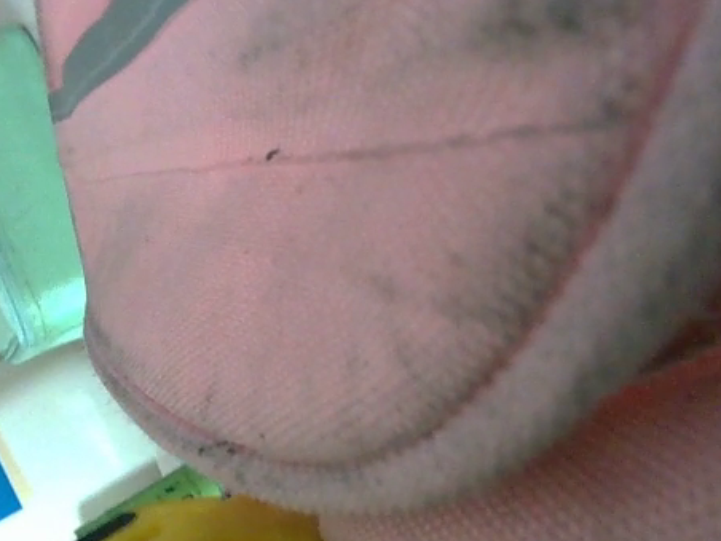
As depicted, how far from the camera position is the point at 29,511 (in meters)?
0.63

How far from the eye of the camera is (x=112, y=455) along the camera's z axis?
682mm

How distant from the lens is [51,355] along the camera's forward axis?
0.65 metres

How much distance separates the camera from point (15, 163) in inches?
15.97

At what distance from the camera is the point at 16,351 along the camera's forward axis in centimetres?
50.0

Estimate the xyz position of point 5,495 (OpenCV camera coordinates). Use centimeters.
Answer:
(-36.2, 23.0, 61.6)

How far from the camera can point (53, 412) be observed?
25.42 inches

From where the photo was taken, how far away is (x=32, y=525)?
63.1 centimetres

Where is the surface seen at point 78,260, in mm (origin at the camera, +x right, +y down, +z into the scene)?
(-193, -7, 420)

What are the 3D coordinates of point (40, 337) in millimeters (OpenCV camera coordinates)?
(-220, 46, 419)

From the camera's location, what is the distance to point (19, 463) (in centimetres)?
62.5

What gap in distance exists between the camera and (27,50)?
0.43m

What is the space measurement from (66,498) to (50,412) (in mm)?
96
